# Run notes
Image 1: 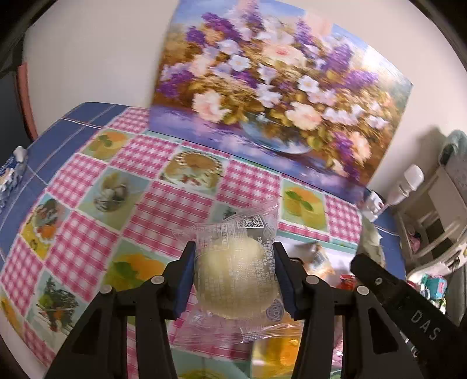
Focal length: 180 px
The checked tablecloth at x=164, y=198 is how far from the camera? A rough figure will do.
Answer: 30 centimeters, roughly.
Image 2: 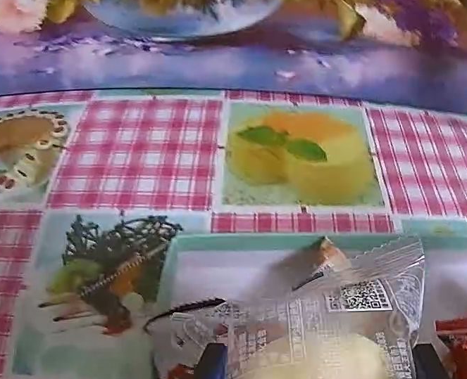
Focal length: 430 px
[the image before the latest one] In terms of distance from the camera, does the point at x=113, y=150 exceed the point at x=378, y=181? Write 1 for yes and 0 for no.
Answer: 0
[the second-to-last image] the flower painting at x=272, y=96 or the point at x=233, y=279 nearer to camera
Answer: It looks like the point at x=233, y=279 is nearer.
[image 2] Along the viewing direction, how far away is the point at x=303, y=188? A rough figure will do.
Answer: The point at x=303, y=188 sits about 31 centimeters away.
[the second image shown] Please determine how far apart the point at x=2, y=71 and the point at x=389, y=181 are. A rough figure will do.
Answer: About 38 centimeters.
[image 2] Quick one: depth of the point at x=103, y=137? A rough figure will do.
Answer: 35 centimeters, roughly.
